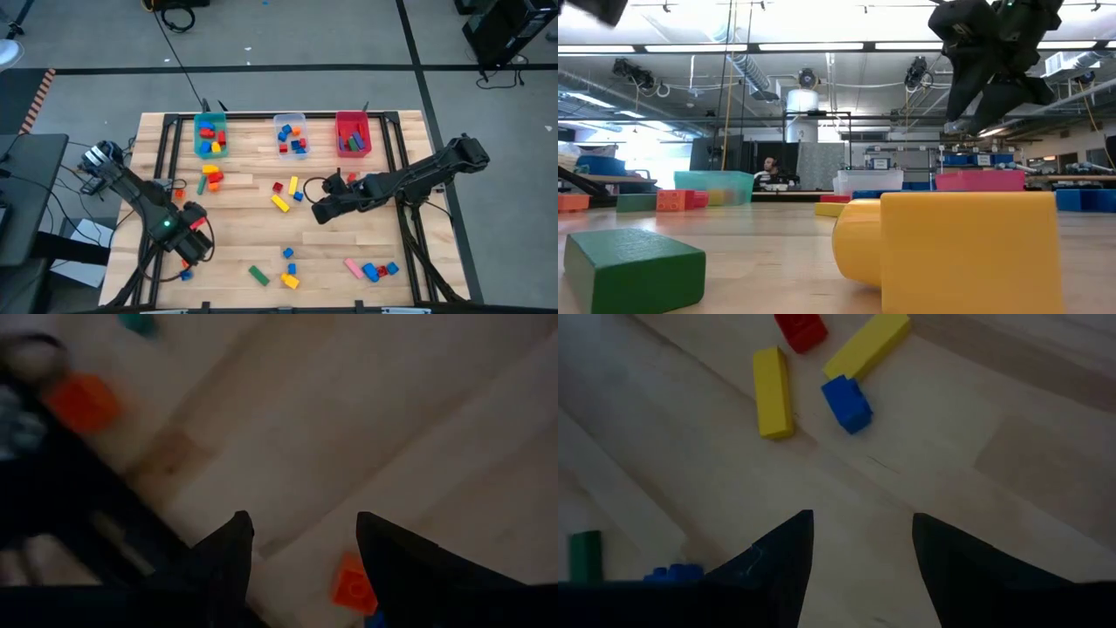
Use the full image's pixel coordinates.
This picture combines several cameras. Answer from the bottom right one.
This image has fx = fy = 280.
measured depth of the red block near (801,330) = 22 cm
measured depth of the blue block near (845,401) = 19 cm
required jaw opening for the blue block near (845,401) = 2 cm
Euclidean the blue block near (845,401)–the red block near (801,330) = 8 cm
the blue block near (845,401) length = 4 cm
